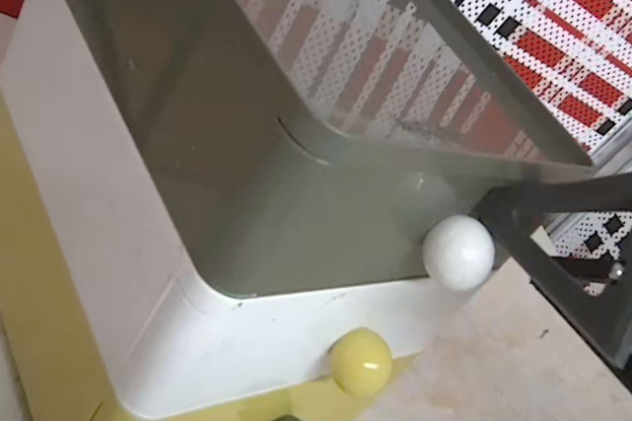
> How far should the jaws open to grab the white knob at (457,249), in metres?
0.029 meters
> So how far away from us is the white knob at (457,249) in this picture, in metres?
0.259 meters
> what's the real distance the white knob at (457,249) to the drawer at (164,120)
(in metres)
0.119 meters
